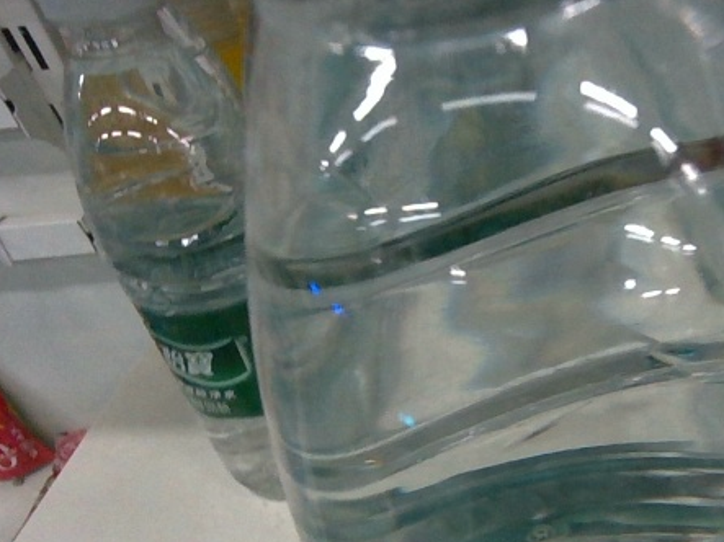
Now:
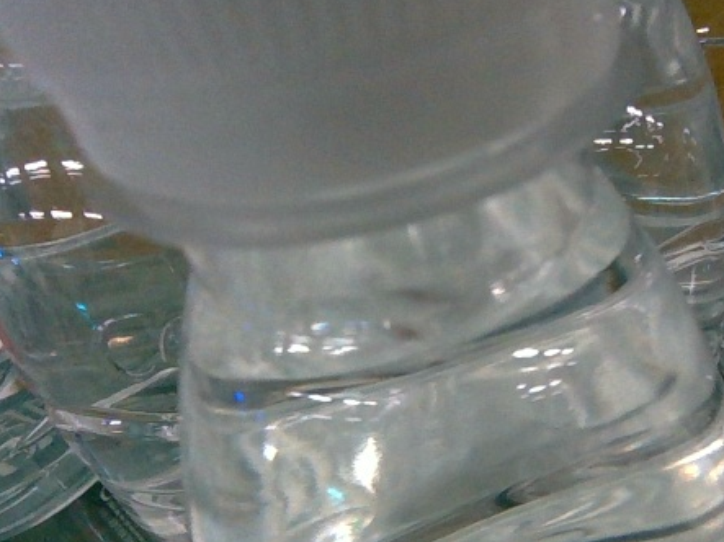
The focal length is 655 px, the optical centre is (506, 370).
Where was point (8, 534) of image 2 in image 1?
[232, 303]
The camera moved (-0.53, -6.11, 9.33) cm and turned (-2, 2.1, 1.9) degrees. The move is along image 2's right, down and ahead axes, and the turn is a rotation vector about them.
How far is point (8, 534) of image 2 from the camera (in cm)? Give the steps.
Same point in image 1: (232, 303)
Lens distortion: small
Without the rotation = (232, 303) rotated by (2, -2.1, -1.9) degrees = (200, 288)
Disparity in y = 288 − 534 = -246 px
Pixels from centre = 288 − 370 = -82 px
Depth = (focal length × move down − pixels from centre × move ahead) ÷ disparity = (655 × (-6.11) − (-82) × 9.33) ÷ (-246) = (-4002.05 − (-765.06)) ÷ (-246) = -3236.99 ÷ (-246) = 13.2 cm
